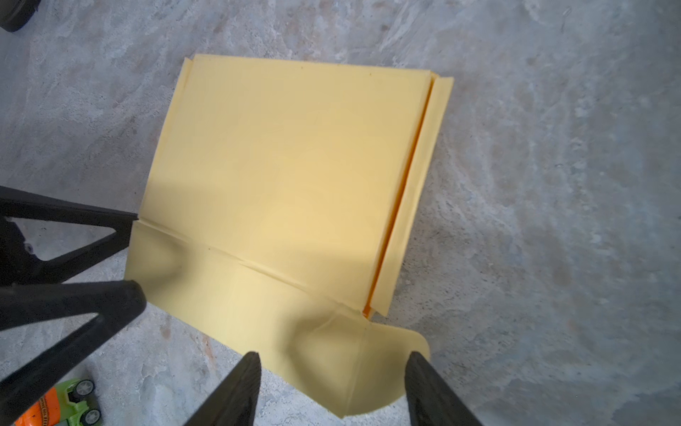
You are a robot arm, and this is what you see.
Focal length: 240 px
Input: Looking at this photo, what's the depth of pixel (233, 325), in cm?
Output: 11.7 centimeters.
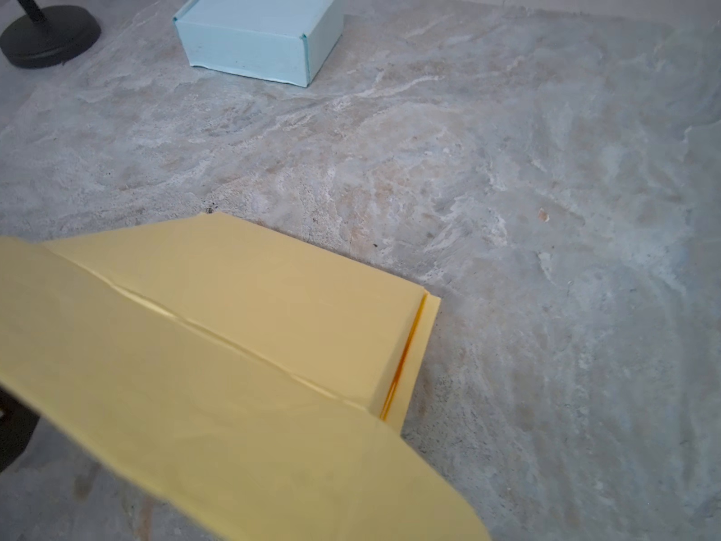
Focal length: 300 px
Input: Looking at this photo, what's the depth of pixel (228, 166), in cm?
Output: 27.3 centimeters.
